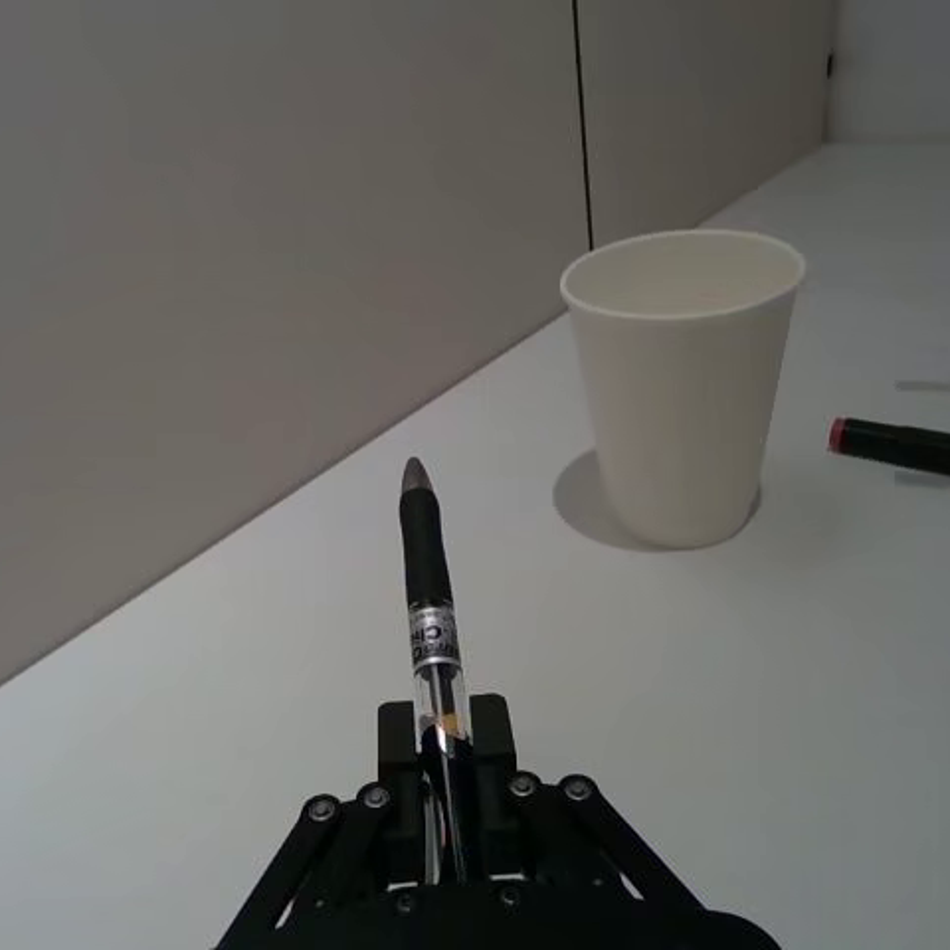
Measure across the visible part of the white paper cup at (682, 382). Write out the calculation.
Real size ~ 12.8 cm
Endpoints: (682, 230), (682, 547)
Size in the image = 547 - 230 = 317 px
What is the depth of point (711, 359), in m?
0.264
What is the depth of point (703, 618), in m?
0.284
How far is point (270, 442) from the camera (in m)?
0.400
